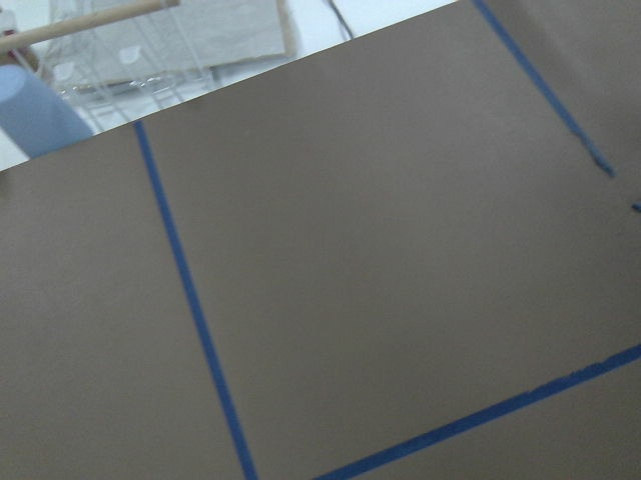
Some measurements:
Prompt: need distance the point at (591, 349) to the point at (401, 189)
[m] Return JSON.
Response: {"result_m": 0.200}

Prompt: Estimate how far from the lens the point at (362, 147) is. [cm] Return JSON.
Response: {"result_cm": 42.8}

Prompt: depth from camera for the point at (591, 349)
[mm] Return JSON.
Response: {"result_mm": 368}

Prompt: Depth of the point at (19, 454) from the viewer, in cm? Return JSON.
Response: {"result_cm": 38.7}

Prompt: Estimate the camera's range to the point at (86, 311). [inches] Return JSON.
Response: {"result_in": 16.2}

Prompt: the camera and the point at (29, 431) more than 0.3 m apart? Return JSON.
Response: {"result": true}

